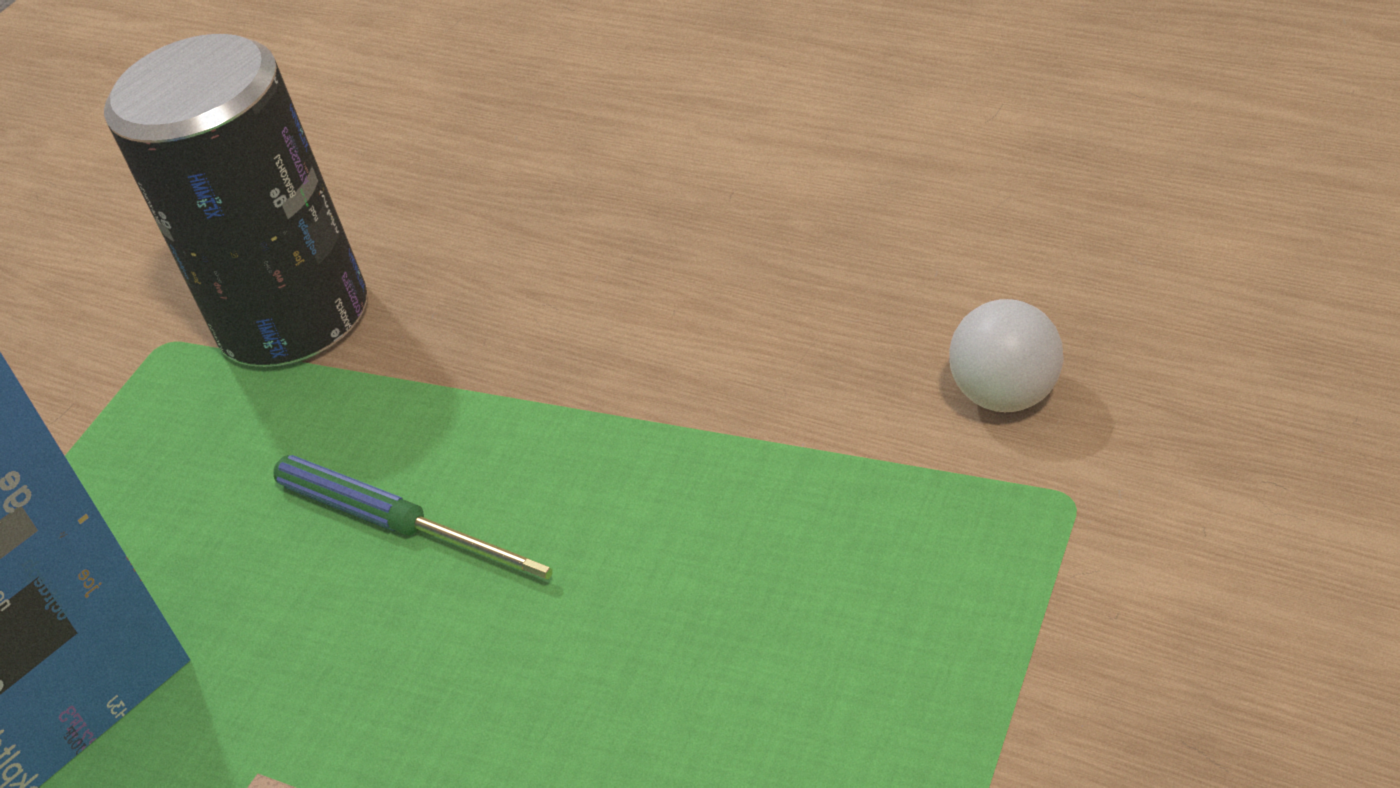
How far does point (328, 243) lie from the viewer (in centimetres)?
69.2

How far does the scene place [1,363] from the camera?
0.507m

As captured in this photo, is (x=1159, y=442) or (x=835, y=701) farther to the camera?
(x=1159, y=442)

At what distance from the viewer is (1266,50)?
0.751 m

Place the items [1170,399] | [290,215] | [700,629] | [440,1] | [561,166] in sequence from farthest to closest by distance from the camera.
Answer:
[440,1] > [561,166] > [290,215] > [1170,399] > [700,629]

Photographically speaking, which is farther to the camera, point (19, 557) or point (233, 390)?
point (233, 390)

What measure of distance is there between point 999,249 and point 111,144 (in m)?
0.446

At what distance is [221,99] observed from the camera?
0.635m

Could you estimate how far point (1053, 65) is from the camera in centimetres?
77.0

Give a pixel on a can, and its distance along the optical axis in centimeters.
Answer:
(238, 197), 65.1 centimeters

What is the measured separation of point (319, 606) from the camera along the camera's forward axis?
61.5cm

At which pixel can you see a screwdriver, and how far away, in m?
(385, 509), 0.627 m

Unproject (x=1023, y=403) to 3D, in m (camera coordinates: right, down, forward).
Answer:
(0.113, 0.003, 0.607)

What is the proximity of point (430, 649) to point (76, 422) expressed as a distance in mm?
215

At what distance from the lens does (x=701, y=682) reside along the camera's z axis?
56.3 centimetres

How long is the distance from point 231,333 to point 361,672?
0.580ft

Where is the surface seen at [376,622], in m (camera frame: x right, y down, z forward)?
(-0.112, 0.079, 0.605)

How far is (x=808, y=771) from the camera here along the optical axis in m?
0.532

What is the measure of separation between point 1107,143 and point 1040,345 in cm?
16.1
